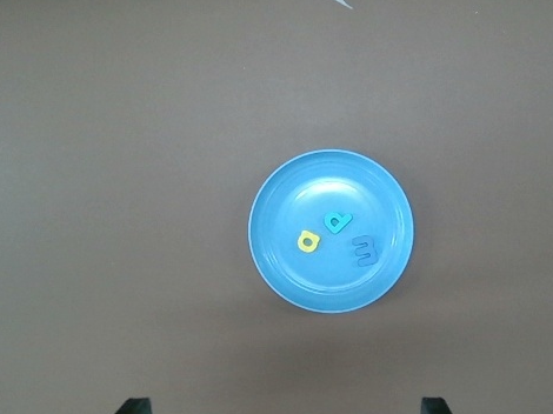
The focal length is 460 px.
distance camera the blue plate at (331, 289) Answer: 55.8 cm
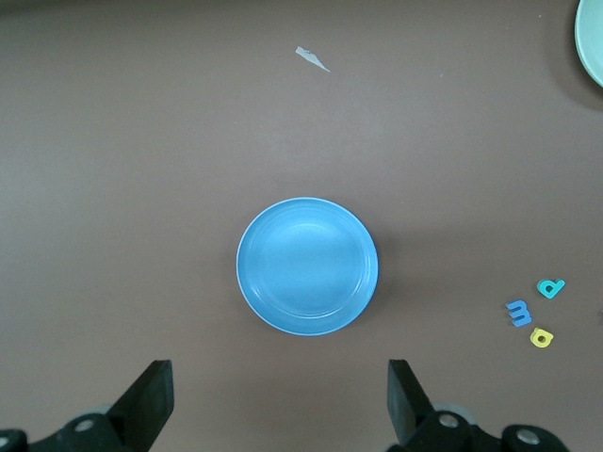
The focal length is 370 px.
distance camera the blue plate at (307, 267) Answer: 52.6 cm
